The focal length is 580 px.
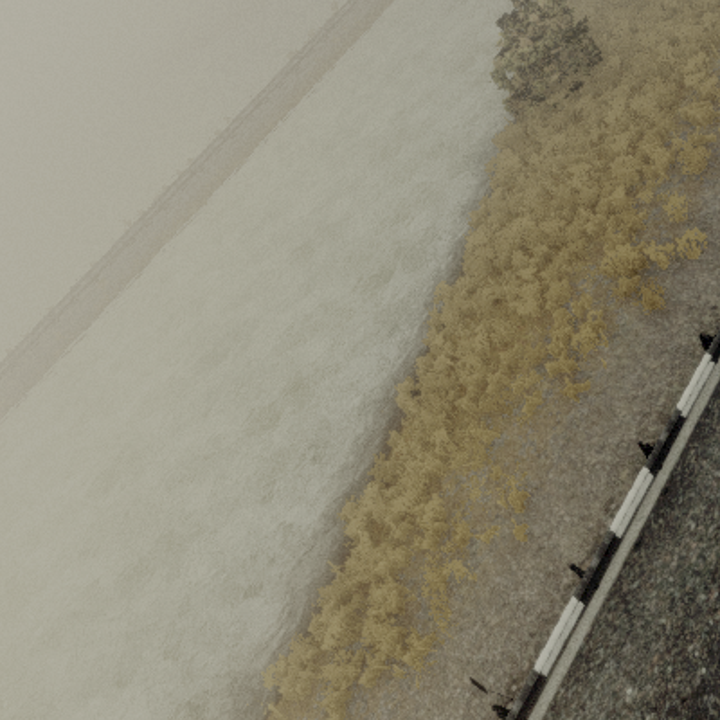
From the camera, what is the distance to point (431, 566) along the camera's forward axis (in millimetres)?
10583

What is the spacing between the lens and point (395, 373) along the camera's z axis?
14.4 meters

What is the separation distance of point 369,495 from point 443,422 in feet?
6.87

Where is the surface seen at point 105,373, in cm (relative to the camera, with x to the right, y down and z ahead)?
(-1116, 40, 2761)

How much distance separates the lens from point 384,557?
1097cm

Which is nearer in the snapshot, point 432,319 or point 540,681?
point 540,681

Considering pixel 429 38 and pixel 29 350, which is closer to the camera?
pixel 429 38

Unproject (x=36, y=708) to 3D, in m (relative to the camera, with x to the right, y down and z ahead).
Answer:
(-7.96, 8.62, 16.79)

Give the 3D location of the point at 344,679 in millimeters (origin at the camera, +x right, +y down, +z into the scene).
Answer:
(-167, 5180, 10228)

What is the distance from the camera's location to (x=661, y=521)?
8184 mm

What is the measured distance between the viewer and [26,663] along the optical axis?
60.1 ft

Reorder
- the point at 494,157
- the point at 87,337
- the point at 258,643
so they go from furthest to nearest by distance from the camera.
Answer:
the point at 87,337 > the point at 494,157 > the point at 258,643

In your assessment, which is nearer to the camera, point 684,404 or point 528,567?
point 684,404

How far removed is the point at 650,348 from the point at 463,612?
218 inches

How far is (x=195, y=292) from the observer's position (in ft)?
86.3

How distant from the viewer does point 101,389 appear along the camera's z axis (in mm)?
26769

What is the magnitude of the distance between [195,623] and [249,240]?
52.7ft

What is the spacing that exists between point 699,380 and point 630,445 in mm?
1670

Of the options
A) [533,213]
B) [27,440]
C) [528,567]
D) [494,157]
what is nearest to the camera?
[528,567]

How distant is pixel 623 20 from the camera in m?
15.4

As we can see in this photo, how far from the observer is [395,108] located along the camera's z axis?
2418 cm
